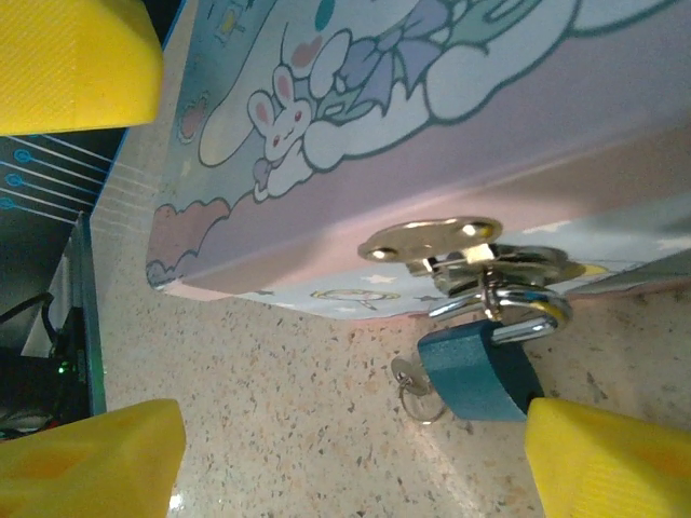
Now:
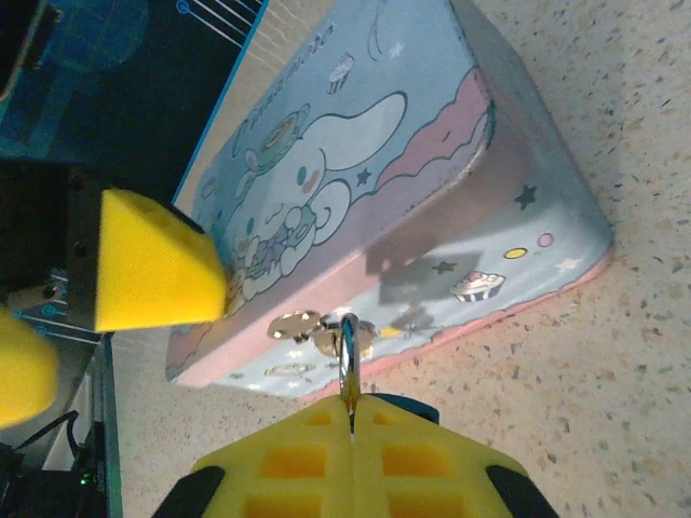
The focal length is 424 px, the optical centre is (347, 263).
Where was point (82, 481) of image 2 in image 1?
[60, 370]
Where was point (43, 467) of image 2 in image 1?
[22, 352]
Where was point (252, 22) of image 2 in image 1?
out of view
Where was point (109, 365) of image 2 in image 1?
[87, 247]
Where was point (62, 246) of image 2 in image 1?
out of view
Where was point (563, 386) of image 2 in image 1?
out of view
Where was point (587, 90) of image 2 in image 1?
out of view
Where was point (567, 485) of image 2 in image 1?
out of view
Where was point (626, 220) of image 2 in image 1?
out of view
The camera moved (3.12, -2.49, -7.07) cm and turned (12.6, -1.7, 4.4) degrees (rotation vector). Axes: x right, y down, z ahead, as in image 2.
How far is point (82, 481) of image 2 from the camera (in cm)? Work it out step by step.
Match in image 1: (60, 370)
Lens distortion: small
With the camera's turn undone = (60, 370) rotated by (-12.6, 1.7, -4.4) degrees = (66, 497)
Parallax in x = 66 - 82 = -16 px
Pixels from centre = 66 - 347 = -281 px
Depth = (focal length · move right - pixels from centre · move ahead) / parallax = (424 · 3.12 - (-281) · (-7.07)) / (-16) = (1322.88 - 1986.67) / (-16) = -663.79 / (-16) = 41.5 cm
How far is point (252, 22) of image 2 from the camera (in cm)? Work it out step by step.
Match in image 1: out of view, so can't triangulate
Depth ≈ 67.0 cm
